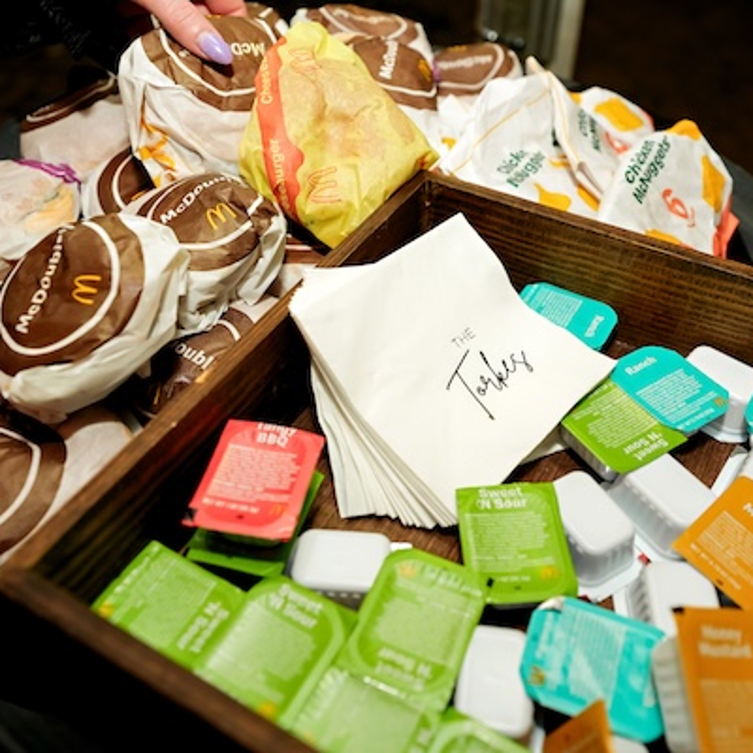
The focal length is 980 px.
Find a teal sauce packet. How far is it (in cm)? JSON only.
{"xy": [593, 665], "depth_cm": 41.2}
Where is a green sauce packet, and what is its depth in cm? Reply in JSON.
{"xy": [516, 543], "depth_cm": 45.6}
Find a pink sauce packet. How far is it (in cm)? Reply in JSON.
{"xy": [256, 480], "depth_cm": 43.9}
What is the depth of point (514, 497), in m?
0.47
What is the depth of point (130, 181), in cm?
61.5
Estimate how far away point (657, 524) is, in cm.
48.0
